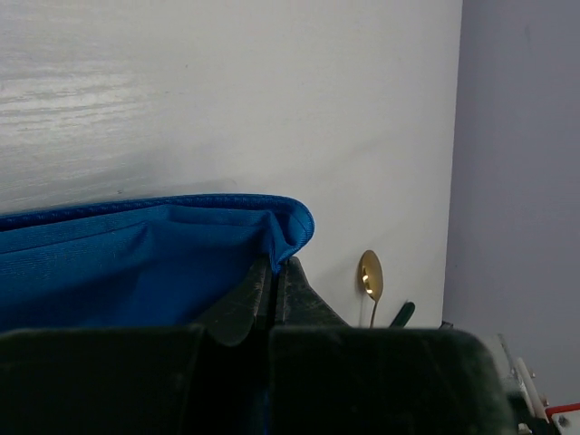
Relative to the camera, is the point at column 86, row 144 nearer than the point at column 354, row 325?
Yes

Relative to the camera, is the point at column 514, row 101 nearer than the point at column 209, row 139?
No

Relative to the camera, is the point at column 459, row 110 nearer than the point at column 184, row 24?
No

